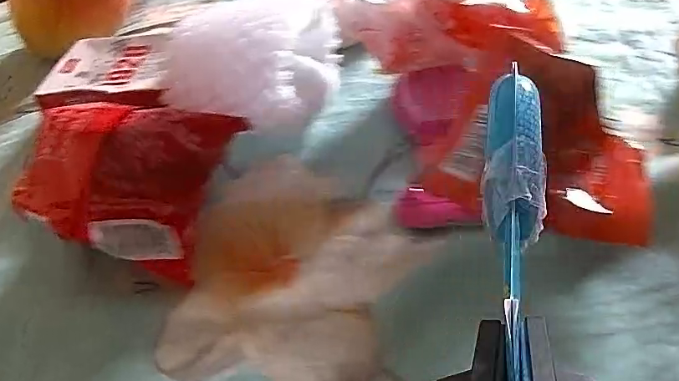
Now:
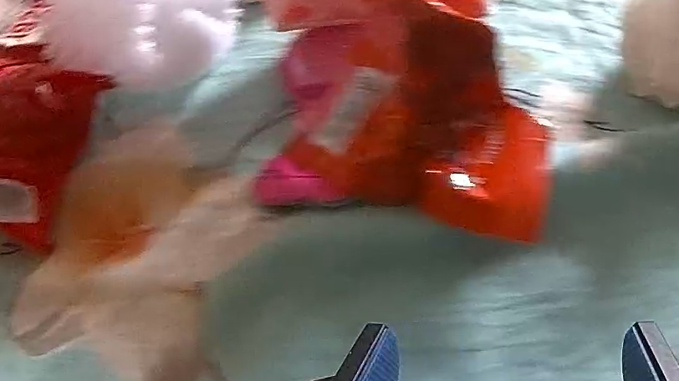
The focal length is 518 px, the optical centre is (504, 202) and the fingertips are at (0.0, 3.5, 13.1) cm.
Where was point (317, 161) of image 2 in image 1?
[452, 188]
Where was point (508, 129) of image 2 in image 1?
[609, 153]
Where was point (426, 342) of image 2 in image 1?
[569, 331]
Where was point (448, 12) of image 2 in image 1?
[550, 53]
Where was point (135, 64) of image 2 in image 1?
[275, 107]
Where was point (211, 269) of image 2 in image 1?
[374, 289]
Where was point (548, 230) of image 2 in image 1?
[655, 233]
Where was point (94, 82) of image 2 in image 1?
[233, 124]
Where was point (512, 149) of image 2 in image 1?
[615, 170]
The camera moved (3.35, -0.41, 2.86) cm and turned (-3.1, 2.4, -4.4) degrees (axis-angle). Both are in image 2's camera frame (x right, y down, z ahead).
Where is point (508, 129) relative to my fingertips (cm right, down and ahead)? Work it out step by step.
In image 1: (609, 153)
Lens distortion: small
Corrected for the turn = (609, 153) rotated by (3.1, -2.4, 4.4) degrees = (592, 132)
Shift in x = 592 - 508 = 84 px
Pixels from centre = 592 - 504 = 88 px
Depth = (focal length · move right - pixels from centre · move ahead) / shift = (518 · 3.35 - 88 · 2.86) / 84 = (1735.3 - 251.68) / 84 = 1483.62 / 84 = 17.7 cm
Right of the camera = (x - centre x) · depth / focal length = (508 - 504) · 17.7 / 518 = 0.1 cm
Down from the camera = (y - centre y) · depth / focal length = (129 - 202) · 17.7 / 518 = -2.5 cm
From the fingertips = (right, down, depth) - fingertips = (0.1, -2.5, 17.7) - (0.0, 3.5, 13.1) = (0.1, -6.0, 4.6) cm
Between the fingers? no
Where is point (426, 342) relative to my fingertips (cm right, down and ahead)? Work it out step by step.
In image 1: (569, 331)
Lens distortion: small
Corrected for the turn = (569, 331) rotated by (3.1, -2.4, 4.4) degrees = (538, 305)
Shift in x = 538 - 426 = 112 px
Pixels from centre = 538 - 504 = 34 px
Depth = (focal length · move right - pixels from centre · move ahead) / shift = (518 · 3.35 - 34 · 2.86) / 112 = (1735.3 - 97.24) / 112 = 1638.06 / 112 = 14.6 cm
Right of the camera ≈ -2.3 cm
Down from the camera ≈ 4.1 cm
From the fingertips = (right, down, depth) - fingertips = (-2.3, 4.1, 14.6) - (0.0, 3.5, 13.1) = (-2.3, 0.6, 1.5) cm
Between the fingers? maybe
